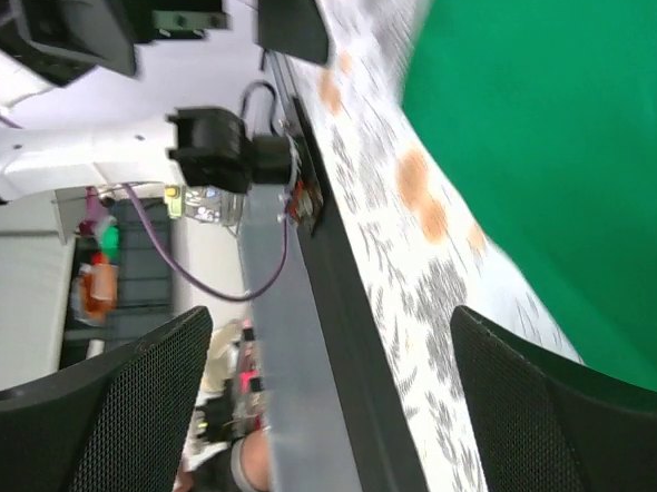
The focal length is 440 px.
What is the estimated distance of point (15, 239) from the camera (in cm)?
267.9

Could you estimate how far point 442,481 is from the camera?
10.63 inches

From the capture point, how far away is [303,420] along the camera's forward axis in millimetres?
563

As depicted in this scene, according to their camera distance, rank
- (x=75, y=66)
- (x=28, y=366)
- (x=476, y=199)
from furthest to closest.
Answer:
(x=28, y=366), (x=75, y=66), (x=476, y=199)

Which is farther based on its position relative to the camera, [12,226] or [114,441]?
[12,226]

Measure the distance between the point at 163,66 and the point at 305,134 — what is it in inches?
12.88

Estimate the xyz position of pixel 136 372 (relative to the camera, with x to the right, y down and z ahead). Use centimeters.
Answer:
(-4.1, 2.7, 9.3)

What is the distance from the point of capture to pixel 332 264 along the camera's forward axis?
1.486ft

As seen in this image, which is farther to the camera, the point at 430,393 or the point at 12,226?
the point at 12,226

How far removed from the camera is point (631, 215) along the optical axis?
0.497 ft

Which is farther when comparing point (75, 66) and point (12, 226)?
point (12, 226)

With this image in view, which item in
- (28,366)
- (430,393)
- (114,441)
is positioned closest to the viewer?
(114,441)

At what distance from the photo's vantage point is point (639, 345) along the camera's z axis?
0.495 ft

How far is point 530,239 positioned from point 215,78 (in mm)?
676

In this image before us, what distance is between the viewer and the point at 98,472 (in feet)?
0.257

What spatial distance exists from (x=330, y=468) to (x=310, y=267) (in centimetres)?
22.4

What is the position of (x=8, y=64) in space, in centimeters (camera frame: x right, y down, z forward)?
(-23.1, -13.1, 31.9)

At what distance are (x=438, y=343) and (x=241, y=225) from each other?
0.806m

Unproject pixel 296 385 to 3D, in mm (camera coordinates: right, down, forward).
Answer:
(-43, 190, 591)

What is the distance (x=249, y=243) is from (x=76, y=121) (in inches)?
14.78

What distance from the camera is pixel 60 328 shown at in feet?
8.009

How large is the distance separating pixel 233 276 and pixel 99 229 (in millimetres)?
872

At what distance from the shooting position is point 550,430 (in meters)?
0.079
